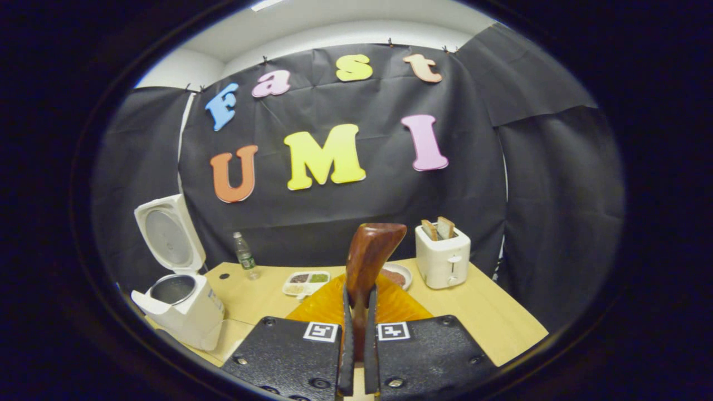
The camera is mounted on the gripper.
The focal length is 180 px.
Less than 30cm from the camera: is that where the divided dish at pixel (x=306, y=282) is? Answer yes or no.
No
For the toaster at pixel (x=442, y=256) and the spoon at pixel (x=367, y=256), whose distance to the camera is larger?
The toaster is further.
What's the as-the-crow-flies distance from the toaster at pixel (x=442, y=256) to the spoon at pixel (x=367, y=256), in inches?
About 14.8in, straight-line.
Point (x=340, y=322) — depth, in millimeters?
Roughly 75mm.
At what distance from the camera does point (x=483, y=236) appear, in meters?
Roughly 0.751m.
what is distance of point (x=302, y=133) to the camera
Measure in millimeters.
Looks like 752mm.
